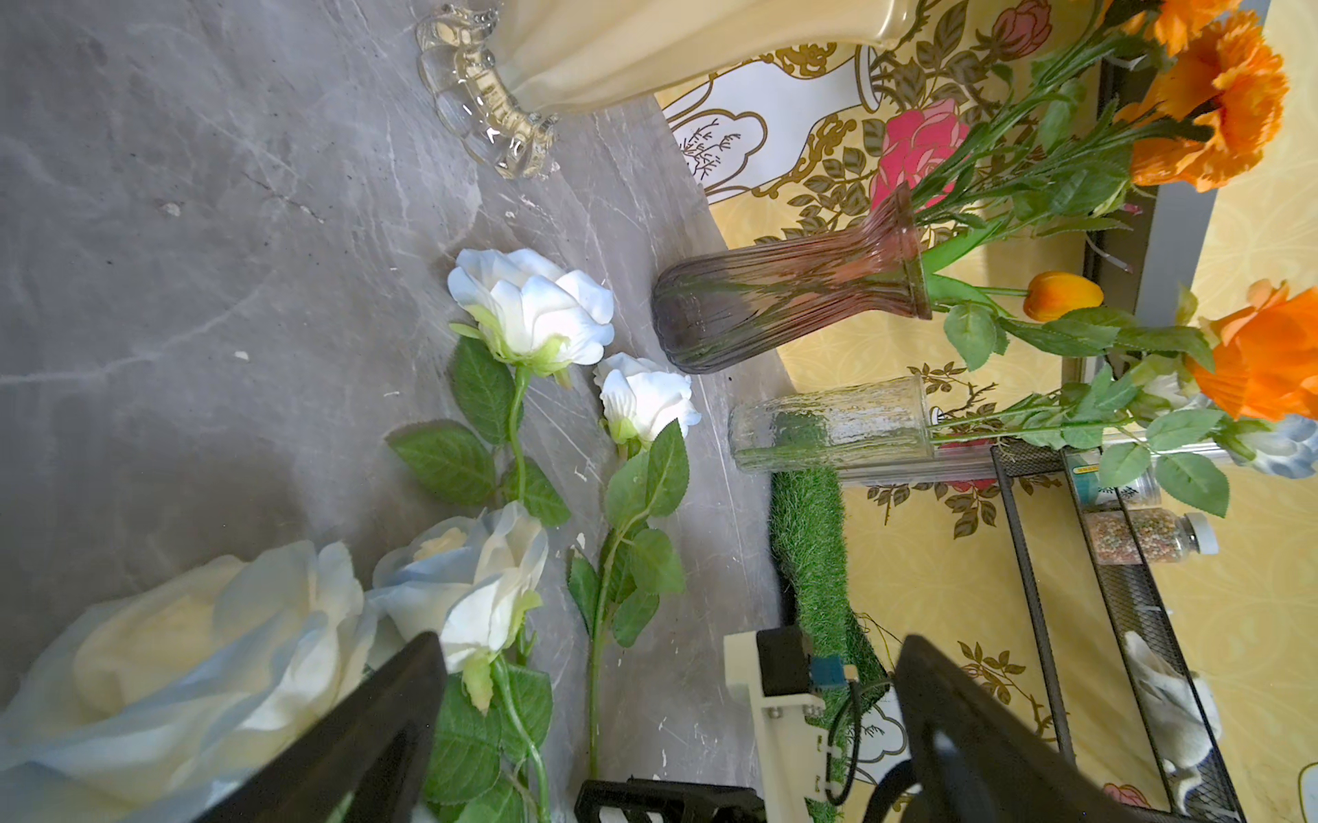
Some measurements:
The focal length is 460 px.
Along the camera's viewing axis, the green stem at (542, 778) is 21.4 cm out.
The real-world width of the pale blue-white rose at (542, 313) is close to 5.4 cm.
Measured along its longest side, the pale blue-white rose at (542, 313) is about 8.8 cm.
